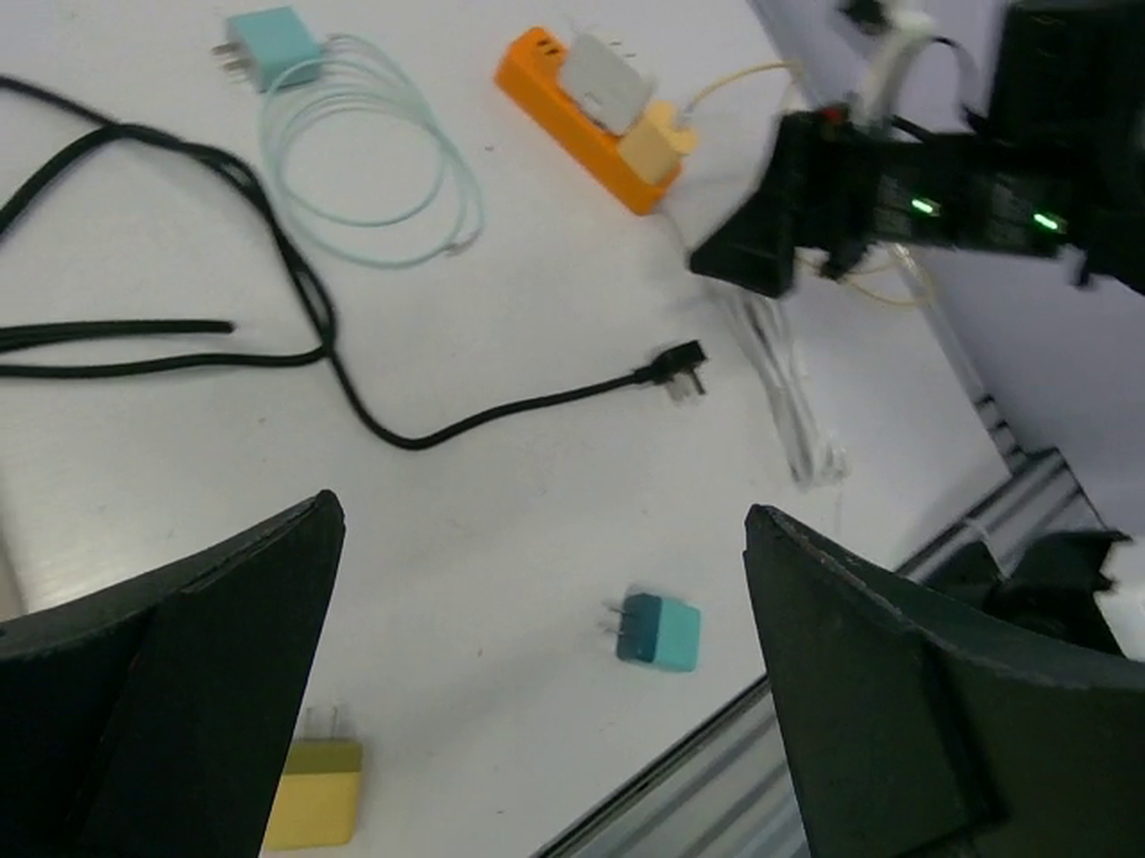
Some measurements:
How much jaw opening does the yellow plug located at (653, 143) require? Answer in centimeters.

4.5

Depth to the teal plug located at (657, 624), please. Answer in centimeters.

42.7

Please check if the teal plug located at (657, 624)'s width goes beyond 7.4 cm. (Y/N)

N.

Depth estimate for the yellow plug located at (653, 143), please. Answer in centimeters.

50.2

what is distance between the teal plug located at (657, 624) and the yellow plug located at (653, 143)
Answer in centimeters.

33.4

